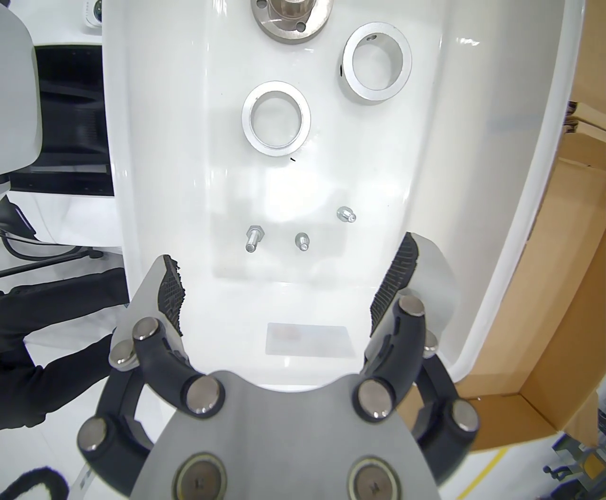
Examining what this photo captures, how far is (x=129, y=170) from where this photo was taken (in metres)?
0.095

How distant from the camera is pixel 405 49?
14.4cm

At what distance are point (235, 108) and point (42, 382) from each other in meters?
0.989

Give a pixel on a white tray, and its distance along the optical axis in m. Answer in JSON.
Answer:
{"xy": [156, 156], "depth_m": 0.179}

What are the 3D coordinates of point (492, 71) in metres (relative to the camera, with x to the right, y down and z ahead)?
(0.164, -0.136, 0.161)

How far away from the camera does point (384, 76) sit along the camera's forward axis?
16.0 centimetres

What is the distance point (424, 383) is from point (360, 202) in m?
0.144

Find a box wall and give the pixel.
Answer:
(554, 292)

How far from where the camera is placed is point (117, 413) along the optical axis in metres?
0.065

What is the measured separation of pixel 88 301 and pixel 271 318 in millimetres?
794

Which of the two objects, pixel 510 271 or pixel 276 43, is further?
pixel 276 43

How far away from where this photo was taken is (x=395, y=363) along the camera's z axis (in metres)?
0.066

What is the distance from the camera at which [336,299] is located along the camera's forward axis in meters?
0.226

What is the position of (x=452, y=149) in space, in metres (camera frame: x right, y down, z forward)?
(0.139, -0.077, 0.181)

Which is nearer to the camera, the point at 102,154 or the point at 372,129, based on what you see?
the point at 372,129

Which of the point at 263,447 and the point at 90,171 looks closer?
the point at 263,447

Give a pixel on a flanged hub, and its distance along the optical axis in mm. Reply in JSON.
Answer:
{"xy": [293, 18], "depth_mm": 139}

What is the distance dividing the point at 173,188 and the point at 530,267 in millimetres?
365

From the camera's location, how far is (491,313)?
4.75 inches

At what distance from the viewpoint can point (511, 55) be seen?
147 mm
